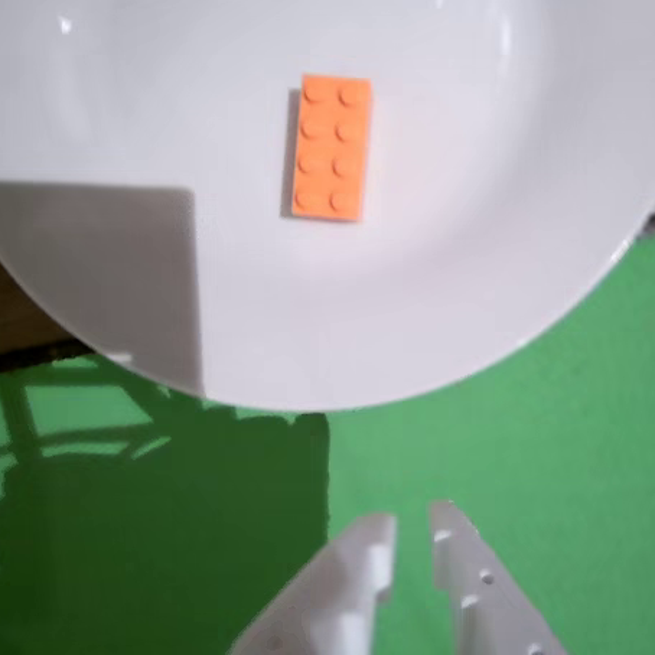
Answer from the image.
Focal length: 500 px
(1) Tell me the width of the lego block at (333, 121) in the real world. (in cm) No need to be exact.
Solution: 2 centimetres.
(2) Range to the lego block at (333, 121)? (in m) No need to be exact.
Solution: 0.13 metres.
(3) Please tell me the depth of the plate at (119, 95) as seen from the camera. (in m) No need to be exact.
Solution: 0.14 metres.
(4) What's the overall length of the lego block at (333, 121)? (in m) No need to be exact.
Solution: 0.04 metres.
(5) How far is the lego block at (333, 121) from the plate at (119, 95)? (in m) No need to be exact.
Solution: 0.06 metres.
